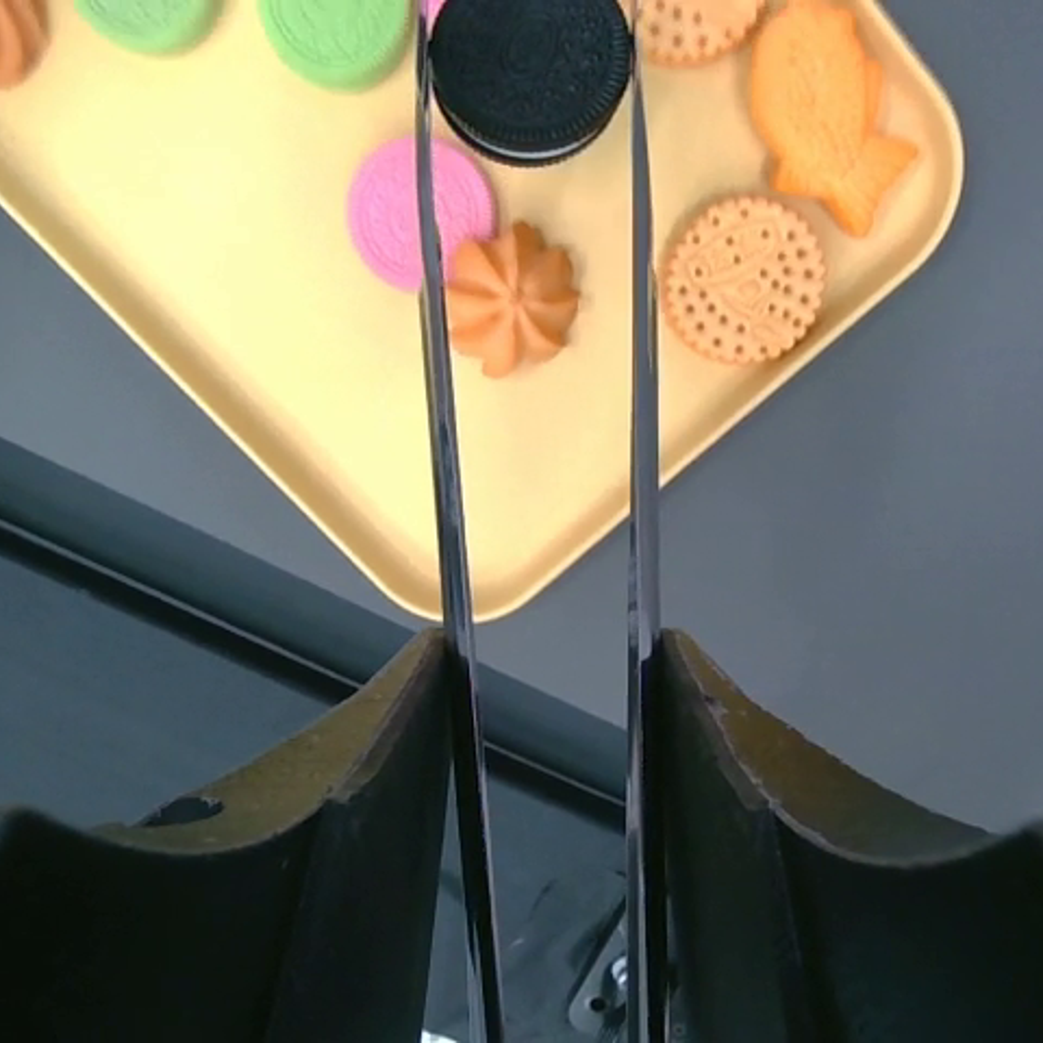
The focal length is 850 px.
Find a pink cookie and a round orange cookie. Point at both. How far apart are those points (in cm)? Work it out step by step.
Pink cookie: at (383, 211), depth ≈ 25.3 cm
Round orange cookie: at (744, 270), depth ≈ 24.6 cm
Gap across the image ≈ 10.8 cm
Depth gap = 25.3 − 24.6 = 0.7 cm
Total distance = √(gap across the image² + depth gap²) = √(10.8² + 0.7²) = 10.8 cm
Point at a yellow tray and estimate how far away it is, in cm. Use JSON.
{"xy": [183, 179], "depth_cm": 25.8}
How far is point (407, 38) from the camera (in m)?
0.240
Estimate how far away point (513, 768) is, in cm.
31.7
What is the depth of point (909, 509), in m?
0.277
